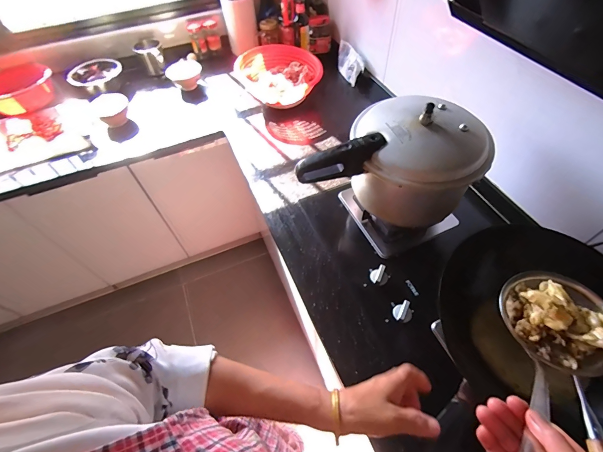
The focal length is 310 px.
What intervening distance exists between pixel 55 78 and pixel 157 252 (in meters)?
0.855

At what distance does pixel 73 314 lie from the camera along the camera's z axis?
1719mm

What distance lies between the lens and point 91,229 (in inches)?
54.14

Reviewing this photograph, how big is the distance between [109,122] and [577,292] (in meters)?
1.453

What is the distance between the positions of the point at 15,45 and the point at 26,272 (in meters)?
0.988

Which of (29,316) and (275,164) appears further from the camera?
(29,316)

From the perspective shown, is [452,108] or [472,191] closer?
[452,108]

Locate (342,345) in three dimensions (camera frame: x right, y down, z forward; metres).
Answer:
(0.088, 0.258, 0.671)

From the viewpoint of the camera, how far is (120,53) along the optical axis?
135.6 cm

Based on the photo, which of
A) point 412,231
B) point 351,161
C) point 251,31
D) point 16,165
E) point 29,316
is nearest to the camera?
point 351,161

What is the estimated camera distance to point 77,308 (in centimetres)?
170.8

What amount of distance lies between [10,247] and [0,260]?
0.094 m

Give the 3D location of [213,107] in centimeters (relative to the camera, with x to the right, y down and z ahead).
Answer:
(-35.7, -48.2, 126.4)

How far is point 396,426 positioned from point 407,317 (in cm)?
37.1

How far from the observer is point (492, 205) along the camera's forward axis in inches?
35.28

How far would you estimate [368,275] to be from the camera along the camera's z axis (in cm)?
75.9

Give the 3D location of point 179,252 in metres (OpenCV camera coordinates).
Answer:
(-0.668, 0.146, 1.706)

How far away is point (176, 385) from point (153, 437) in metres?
0.132

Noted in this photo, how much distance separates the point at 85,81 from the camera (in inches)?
51.13

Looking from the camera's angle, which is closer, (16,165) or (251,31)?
(16,165)

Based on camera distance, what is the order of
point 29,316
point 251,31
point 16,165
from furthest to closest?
point 29,316 → point 251,31 → point 16,165

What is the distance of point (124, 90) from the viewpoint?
136.8 cm

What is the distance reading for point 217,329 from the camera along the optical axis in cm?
161.1
